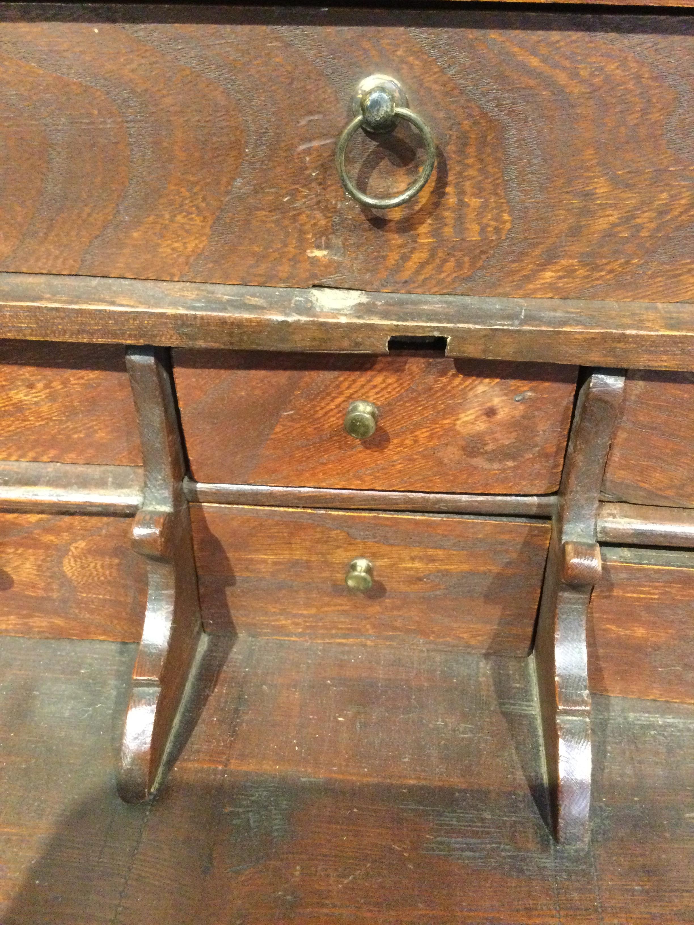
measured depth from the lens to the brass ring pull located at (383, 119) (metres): 0.448
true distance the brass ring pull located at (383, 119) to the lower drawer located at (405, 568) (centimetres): 24.4
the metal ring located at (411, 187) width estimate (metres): 0.041
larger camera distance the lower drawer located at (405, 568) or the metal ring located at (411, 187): lower drawer
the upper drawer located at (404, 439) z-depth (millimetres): 551
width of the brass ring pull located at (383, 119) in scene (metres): 0.037
